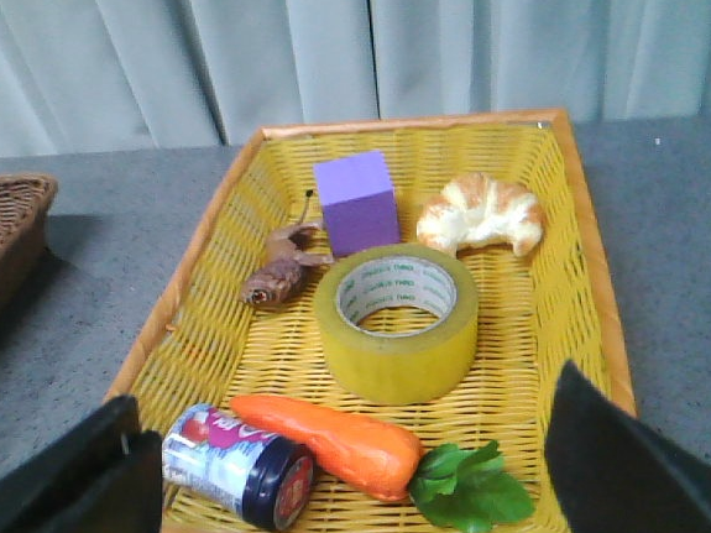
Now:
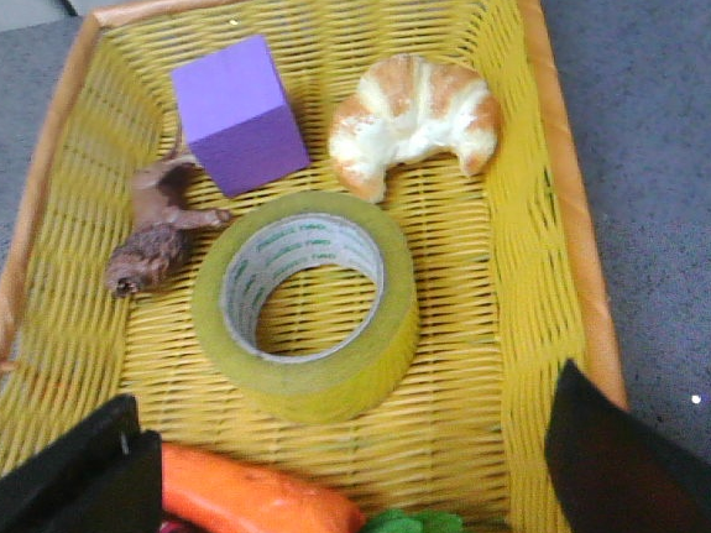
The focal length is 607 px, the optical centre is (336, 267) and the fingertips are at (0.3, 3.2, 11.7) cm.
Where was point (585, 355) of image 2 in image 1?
[602, 349]
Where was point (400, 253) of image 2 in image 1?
[468, 283]
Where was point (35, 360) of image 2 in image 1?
[187, 331]
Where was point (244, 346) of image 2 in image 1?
[351, 325]
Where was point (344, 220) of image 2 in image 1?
[429, 262]
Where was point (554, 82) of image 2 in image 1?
[585, 192]
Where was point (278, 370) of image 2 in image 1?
[376, 340]
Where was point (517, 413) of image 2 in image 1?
[549, 407]
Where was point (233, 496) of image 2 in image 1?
[330, 421]
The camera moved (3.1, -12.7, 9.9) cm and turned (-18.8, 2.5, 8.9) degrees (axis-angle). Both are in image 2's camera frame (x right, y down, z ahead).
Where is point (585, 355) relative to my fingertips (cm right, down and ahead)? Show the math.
Match in image 1: (602, 349)
Lens distortion: small
With the camera's turn undone = (602, 349) rotated by (18.8, -2.5, -8.9) degrees = (570, 108)
Shift in y = 108 - 355 = -247 px
Pixels from centre = 108 - 267 = -159 px
Depth = (focal length * move down - pixels from centre * move ahead) / shift = (607 * (-12.7) - (-159) * 9.9) / (-247) = (-7708.9 - (-1574.1)) / (-247) = -6134.8 / (-247) = 24.8 cm
Right of the camera = (x - centre x) * depth / focal length = (585 - 336) * 24.8 / 607 = 10.2 cm
Down from the camera = (y - centre y) * depth / focal length = (355 - 267) * 24.8 / 607 = 3.6 cm
From the fingertips = (right, down, depth) - fingertips = (10.2, 3.6, 24.8) - (0.3, 3.2, 11.7) = (9.9, 0.4, 13.1) cm
Between the fingers? no
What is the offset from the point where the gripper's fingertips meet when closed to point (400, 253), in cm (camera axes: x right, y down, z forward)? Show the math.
Match in image 1: (468, 283)
Lens distortion: small
With the camera's turn undone = (468, 283) rotated by (18.8, -2.5, -8.9) degrees = (431, 60)
Shift in y = 60 - 253 = -193 px
Pixels from centre = 60 - 267 = -207 px
Depth = (focal length * move down - pixels from centre * move ahead) / shift = (607 * (-12.7) - (-207) * 9.9) / (-193) = (-7708.9 - (-2049.3)) / (-193) = -5659.6 / (-193) = 29.3 cm
Right of the camera = (x - centre x) * depth / focal length = (400 - 336) * 29.3 / 607 = 3.1 cm
Down from the camera = (y - centre y) * depth / focal length = (253 - 267) * 29.3 / 607 = -0.7 cm
From the fingertips = (right, down, depth) - fingertips = (3.1, -0.7, 29.3) - (0.3, 3.2, 11.7) = (2.8, -3.9, 17.6) cm
Between the fingers? no
